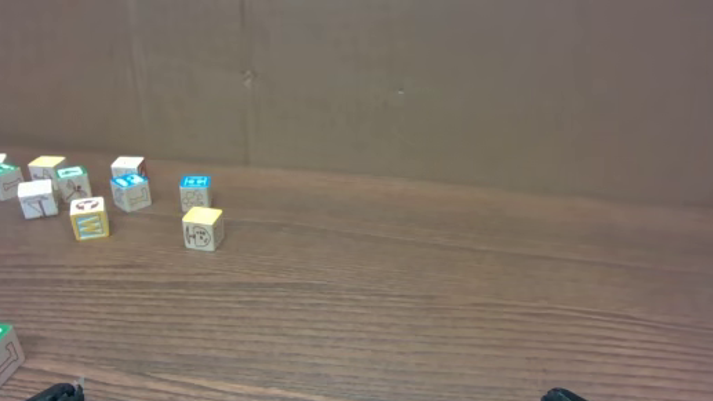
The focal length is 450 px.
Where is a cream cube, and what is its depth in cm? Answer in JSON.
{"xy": [37, 199], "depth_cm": 45.7}
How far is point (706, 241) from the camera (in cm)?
49.3
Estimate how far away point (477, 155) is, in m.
0.575
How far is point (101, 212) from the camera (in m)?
0.431
